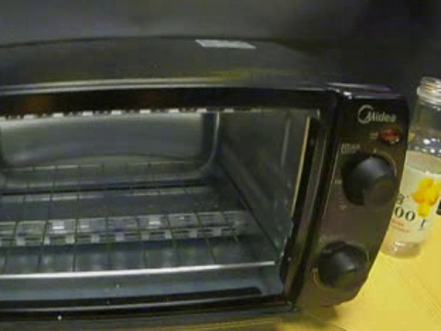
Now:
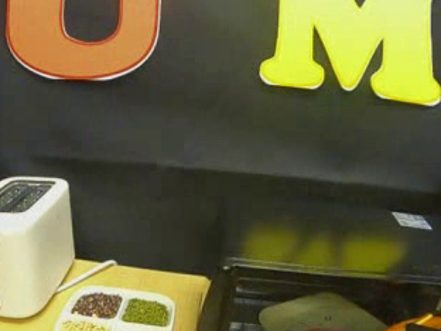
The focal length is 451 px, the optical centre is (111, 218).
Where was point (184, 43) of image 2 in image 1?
out of view
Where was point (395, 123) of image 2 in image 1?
out of view
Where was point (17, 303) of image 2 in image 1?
out of view
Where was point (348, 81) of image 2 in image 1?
out of view
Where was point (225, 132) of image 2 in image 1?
out of view
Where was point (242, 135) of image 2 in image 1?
out of view
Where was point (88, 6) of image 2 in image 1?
out of view
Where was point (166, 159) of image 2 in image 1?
out of view
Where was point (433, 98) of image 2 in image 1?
out of view
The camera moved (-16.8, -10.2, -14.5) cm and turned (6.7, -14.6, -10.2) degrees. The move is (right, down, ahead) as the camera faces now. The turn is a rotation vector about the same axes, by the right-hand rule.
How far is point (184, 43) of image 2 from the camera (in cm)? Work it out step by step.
Match in image 1: out of view, so can't triangulate
Depth by eye ≈ 66.2 cm
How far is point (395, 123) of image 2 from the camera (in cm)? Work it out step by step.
Match in image 1: out of view, so can't triangulate
Depth by eye ≈ 63.5 cm
